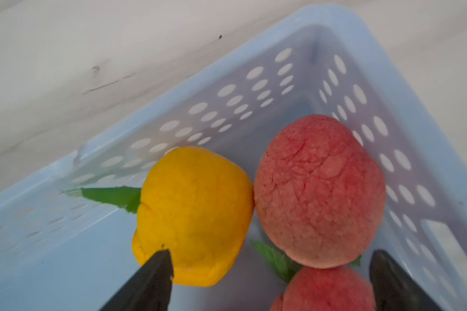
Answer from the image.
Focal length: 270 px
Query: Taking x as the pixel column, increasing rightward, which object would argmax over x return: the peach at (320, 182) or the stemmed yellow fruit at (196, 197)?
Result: The peach.
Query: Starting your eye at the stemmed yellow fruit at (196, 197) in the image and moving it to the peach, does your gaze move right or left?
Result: Right.
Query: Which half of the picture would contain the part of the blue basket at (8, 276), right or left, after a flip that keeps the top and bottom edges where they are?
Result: Right.
